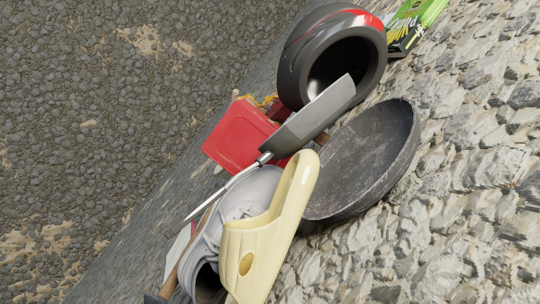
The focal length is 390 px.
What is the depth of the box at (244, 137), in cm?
73.4
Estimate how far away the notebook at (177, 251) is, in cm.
93.4
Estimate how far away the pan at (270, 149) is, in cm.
56.3
